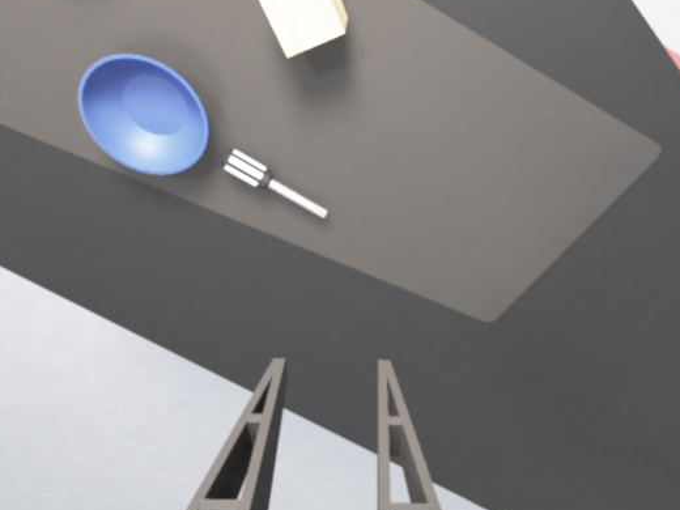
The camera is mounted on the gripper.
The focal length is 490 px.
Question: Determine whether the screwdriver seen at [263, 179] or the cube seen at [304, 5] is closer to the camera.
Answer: The cube.

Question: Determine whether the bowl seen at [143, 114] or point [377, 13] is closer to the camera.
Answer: Point [377, 13].

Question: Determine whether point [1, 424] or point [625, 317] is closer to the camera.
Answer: Point [625, 317].

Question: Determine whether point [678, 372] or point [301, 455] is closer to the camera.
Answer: Point [678, 372].

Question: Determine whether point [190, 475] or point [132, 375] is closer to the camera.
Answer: Point [132, 375].

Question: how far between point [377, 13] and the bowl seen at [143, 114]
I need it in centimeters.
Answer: 22.5cm.

